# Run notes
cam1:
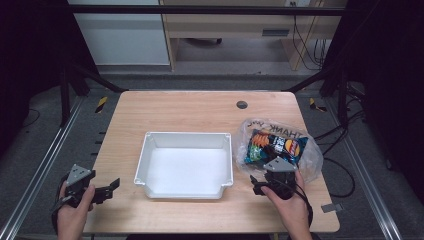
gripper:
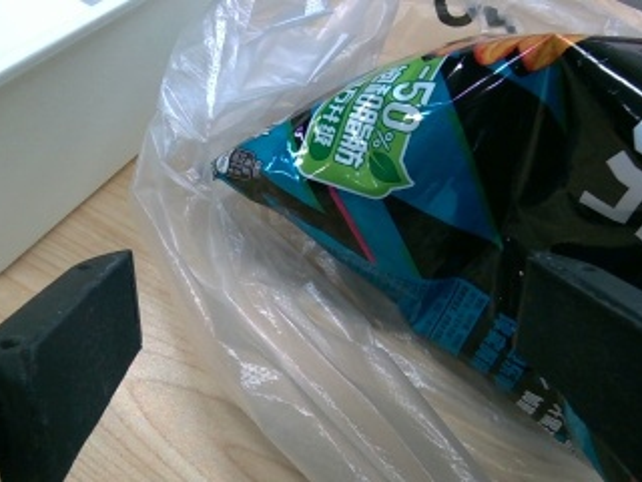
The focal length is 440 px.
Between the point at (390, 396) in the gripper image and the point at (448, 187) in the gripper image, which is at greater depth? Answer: point at (390, 396) in the gripper image
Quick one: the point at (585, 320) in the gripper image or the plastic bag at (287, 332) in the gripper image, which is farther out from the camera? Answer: plastic bag at (287, 332) in the gripper image
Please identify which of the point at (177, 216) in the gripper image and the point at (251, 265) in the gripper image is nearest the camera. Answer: point at (177, 216) in the gripper image
